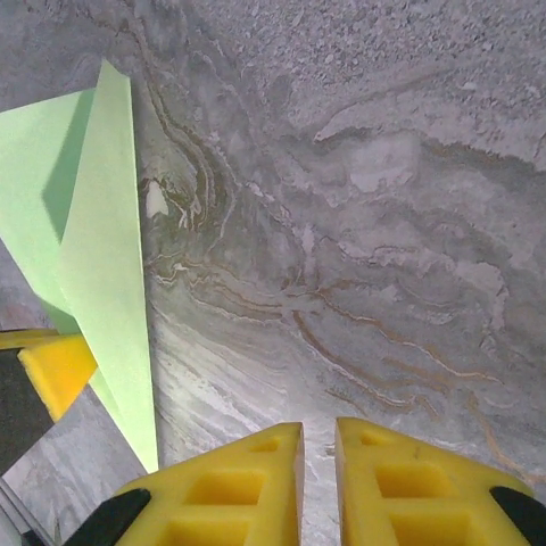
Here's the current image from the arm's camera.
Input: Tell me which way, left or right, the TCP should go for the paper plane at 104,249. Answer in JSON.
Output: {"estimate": "left"}
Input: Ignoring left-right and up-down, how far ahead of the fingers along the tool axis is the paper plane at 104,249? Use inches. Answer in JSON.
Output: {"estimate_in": 6.3}
